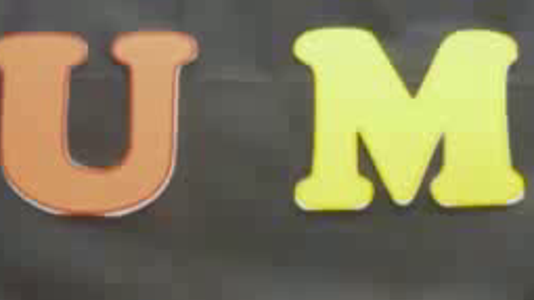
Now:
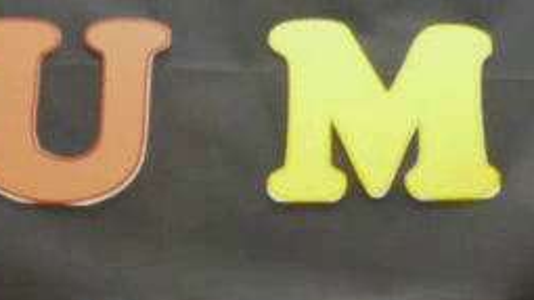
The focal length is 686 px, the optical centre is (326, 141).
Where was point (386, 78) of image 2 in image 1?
[411, 85]
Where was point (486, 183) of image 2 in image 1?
[511, 189]
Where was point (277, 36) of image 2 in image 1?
[303, 45]
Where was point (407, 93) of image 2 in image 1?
[432, 100]
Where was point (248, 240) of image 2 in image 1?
[277, 248]
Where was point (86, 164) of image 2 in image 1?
[117, 176]
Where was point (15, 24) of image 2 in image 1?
[42, 38]
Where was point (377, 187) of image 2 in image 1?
[403, 194]
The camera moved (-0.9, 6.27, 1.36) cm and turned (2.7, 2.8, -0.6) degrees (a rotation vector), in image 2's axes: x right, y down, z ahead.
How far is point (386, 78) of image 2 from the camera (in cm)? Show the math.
In image 1: (411, 85)
Lens distortion: too large to triangulate
Depth ≈ 100.5 cm
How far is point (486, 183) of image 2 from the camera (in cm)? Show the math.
In image 1: (511, 189)
Lens distortion: too large to triangulate
Depth ≈ 99.4 cm
